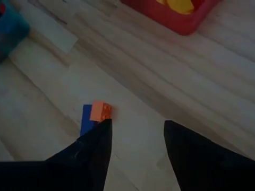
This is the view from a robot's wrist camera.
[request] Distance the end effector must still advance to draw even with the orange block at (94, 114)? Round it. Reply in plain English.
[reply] Ignoring sideways offset, the orange block at (94, 114) is ahead of the fingertips along the gripper's pointing direction by 6 inches.
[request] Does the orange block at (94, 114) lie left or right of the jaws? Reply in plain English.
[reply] To center on the orange block at (94, 114), the arm must translate left.
